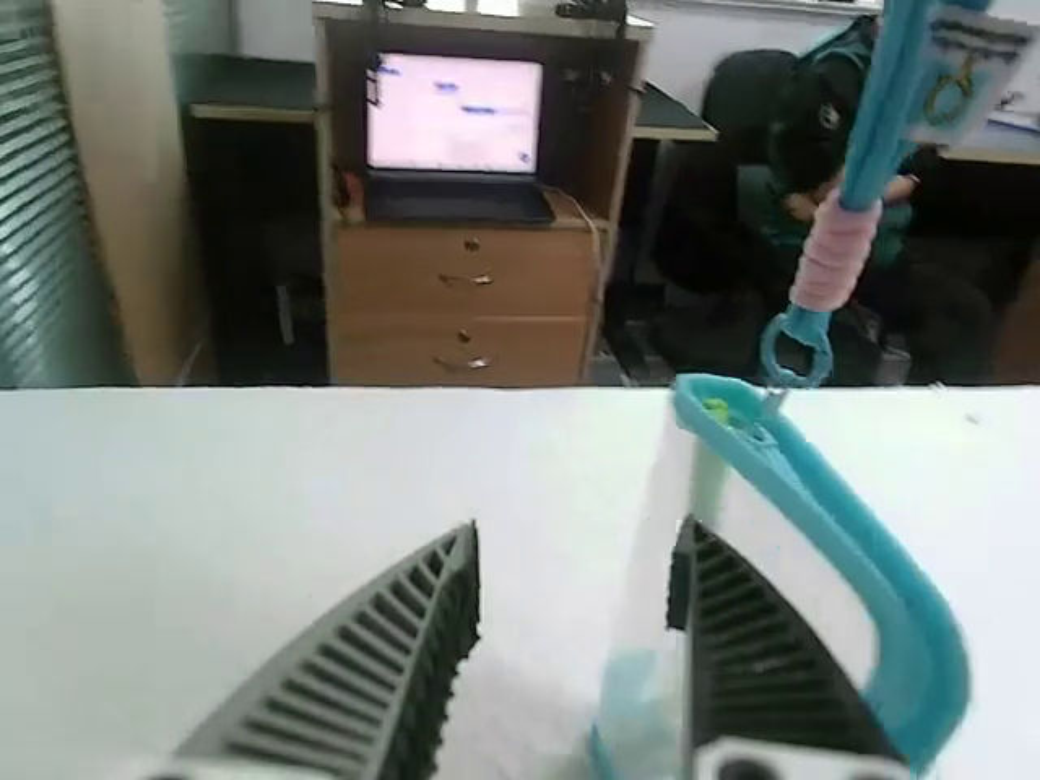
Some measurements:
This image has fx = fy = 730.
I'd like to know the width of the laptop. Answer in m. Return JSON.
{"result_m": 0.33}

Nearer to camera: the laptop, or the table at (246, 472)? Return JSON.
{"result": "table"}

How far away does the wooden drawer cabinet sit from the point where this was shot (m)? Return JSON.
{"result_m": 1.37}

